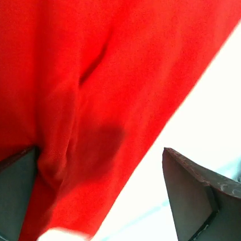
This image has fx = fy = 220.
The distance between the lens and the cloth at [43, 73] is 12cm.
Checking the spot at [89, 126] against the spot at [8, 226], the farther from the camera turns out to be the spot at [89, 126].
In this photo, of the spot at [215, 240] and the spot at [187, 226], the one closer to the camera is the spot at [215, 240].
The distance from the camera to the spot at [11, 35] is 10cm.
